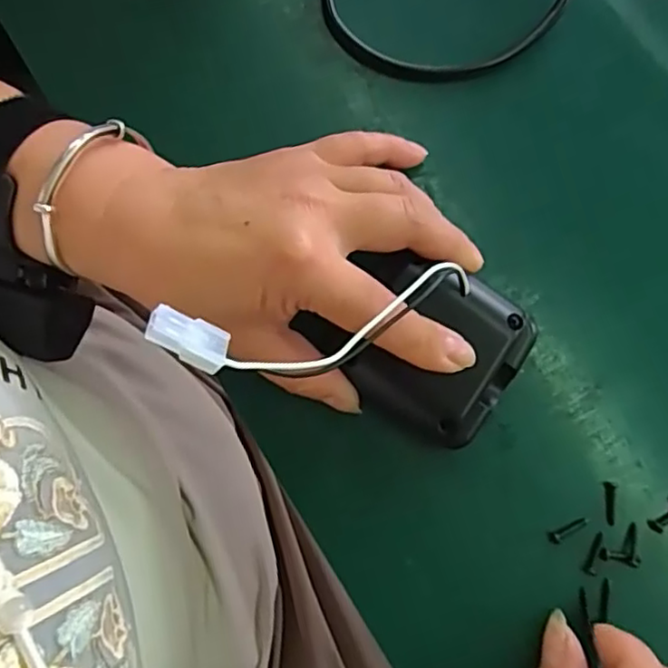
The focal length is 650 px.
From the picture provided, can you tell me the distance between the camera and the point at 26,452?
237 millimetres

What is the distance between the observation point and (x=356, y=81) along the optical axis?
297 mm

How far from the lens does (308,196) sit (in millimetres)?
233

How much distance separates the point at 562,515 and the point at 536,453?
1.02 inches

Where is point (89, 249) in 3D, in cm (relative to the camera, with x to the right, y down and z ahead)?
(-9.0, -3.3, 24.0)

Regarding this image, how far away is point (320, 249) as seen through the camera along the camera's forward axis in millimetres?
224

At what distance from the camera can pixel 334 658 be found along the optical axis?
43.0 centimetres

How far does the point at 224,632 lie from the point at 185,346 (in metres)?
0.246

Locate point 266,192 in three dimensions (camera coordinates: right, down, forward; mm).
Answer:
(-24, -53, 235)

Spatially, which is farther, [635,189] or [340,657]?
[340,657]

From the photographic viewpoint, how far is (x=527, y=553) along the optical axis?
27.8cm

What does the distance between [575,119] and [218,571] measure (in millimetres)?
304

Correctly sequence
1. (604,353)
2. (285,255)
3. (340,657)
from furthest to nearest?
1. (340,657)
2. (604,353)
3. (285,255)

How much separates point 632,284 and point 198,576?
0.876 feet

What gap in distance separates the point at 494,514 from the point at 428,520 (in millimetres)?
27

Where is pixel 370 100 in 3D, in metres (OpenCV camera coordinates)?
(0.018, -0.113, 0.297)

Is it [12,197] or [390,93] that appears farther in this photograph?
[390,93]

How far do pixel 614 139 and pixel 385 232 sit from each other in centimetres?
13.4

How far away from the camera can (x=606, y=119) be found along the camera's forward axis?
29.4 cm

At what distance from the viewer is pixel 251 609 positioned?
1.331ft

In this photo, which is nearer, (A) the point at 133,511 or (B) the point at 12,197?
(B) the point at 12,197

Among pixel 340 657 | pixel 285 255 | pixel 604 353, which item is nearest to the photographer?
pixel 285 255

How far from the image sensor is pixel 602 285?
29.1cm
